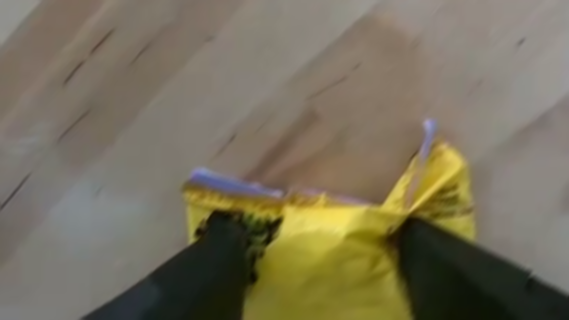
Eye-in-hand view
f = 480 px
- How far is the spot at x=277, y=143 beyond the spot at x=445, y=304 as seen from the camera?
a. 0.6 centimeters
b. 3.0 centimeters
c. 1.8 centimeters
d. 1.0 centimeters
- b
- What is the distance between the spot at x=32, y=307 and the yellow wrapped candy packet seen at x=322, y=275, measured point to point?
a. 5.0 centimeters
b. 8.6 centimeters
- b
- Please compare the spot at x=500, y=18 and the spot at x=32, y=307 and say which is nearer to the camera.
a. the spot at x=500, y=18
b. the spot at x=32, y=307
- a
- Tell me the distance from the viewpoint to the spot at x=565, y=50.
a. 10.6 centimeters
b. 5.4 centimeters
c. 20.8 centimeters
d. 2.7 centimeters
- a
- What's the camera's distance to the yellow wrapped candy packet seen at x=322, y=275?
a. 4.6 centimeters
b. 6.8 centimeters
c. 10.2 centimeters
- c
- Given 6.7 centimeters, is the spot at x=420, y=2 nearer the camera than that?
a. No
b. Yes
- a
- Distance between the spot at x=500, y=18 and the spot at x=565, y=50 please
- 1.7 centimeters
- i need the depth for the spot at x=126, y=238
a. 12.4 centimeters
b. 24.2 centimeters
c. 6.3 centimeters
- a
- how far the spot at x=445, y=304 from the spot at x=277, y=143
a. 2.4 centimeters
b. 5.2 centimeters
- b
